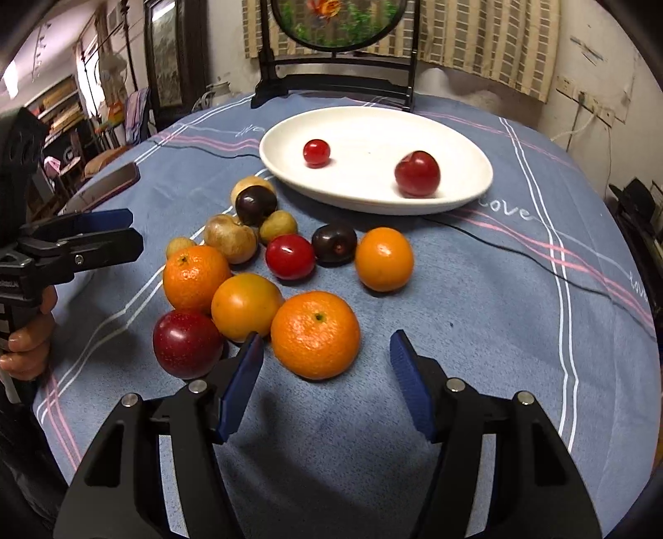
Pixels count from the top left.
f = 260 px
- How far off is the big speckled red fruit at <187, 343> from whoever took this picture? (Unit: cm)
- 10.7 cm
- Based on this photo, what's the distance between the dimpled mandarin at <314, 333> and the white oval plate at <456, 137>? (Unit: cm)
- 30.9 cm
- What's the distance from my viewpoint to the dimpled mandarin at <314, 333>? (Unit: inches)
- 4.3 in
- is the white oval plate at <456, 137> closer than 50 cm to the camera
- yes
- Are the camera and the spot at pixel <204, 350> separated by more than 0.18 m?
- no
